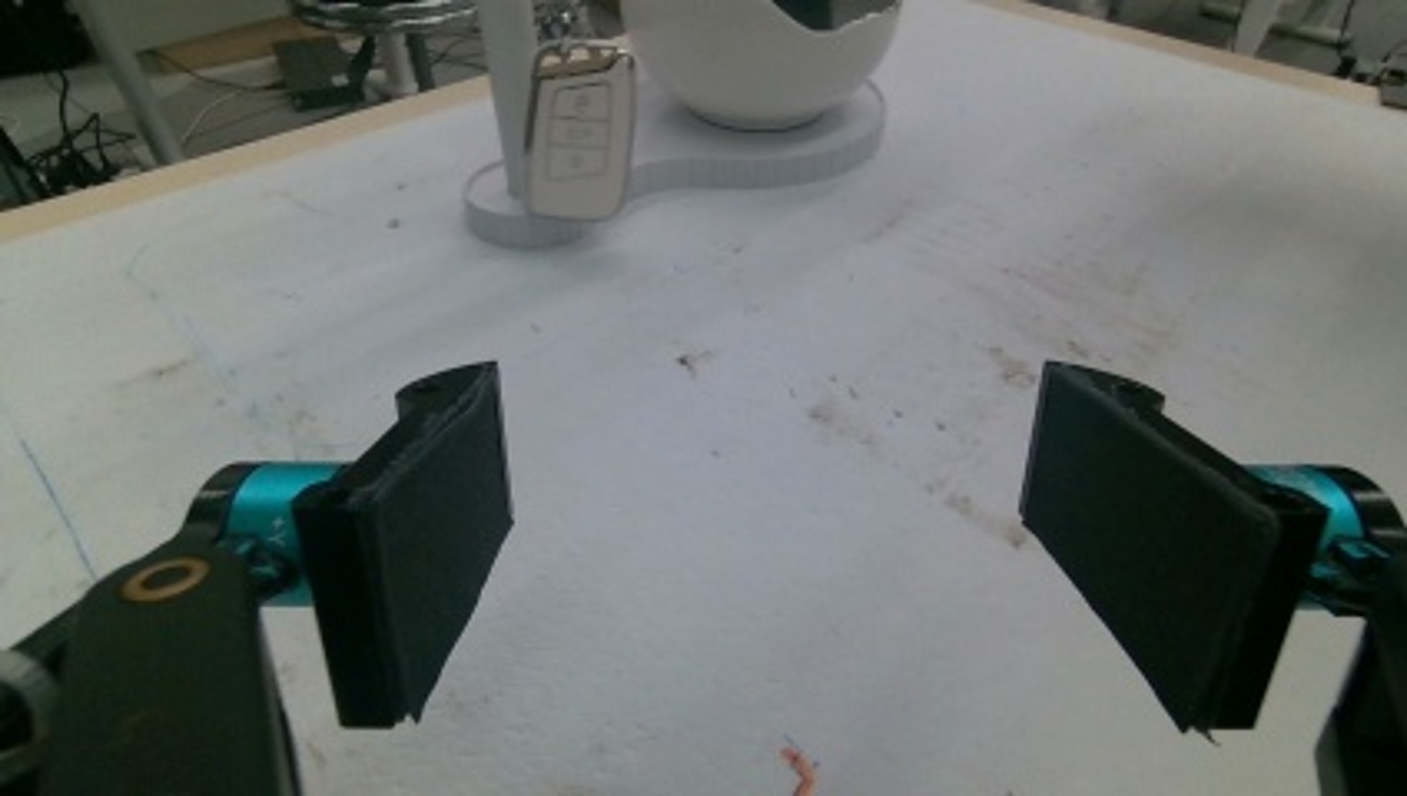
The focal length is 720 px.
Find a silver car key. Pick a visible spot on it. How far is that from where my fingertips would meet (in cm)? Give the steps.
Where the fingertips would meet: at (765, 445), depth ≈ 11.4 cm
Silver car key: at (582, 71), depth ≈ 26.0 cm
Ahead = object depth - fingertip depth = 26.0 - 11.4 = 14.6 cm
Right of the fingertips ≈ -5.4 cm
Down from the fingertips ≈ -12.6 cm
Total distance = √(ahead² + right² + down²) = √(14.6² + (-5.4)² + (-12.6)²) = 20.0 cm
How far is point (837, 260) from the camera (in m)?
0.30
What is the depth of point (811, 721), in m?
0.17
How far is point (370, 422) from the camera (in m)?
0.23
